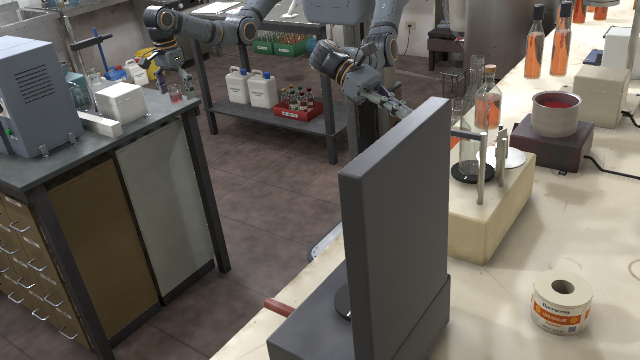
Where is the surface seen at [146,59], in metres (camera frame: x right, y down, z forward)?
(-0.474, -0.329, 1.468)

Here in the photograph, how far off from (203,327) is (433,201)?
5.854ft

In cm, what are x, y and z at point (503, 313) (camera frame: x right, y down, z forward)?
(35.8, 26.1, 104.9)

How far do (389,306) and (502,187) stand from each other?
56.6 centimetres

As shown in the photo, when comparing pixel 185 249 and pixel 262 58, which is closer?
pixel 185 249

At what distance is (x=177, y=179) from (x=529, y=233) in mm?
1592

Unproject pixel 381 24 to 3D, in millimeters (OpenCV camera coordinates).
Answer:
(173, -438, 1512)

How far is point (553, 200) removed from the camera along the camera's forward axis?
1.363 m

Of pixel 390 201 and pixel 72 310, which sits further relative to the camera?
pixel 72 310

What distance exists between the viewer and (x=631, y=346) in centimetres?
95.2

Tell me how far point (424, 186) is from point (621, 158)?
3.296ft

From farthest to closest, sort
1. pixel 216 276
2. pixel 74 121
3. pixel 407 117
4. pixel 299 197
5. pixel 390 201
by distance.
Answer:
pixel 299 197, pixel 216 276, pixel 74 121, pixel 407 117, pixel 390 201

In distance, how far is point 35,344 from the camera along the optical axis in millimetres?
2367

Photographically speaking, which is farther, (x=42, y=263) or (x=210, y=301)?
(x=210, y=301)

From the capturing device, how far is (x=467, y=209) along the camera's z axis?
3.795ft

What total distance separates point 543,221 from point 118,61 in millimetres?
5162

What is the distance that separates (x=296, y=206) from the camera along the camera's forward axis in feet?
10.277

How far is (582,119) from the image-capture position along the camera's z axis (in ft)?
5.565

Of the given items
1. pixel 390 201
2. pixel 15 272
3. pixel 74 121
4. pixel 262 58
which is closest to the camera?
pixel 390 201

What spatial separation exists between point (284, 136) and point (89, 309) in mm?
2186

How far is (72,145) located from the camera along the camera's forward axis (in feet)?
6.439

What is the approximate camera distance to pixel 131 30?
558.5cm

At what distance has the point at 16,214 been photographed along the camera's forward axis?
6.441ft
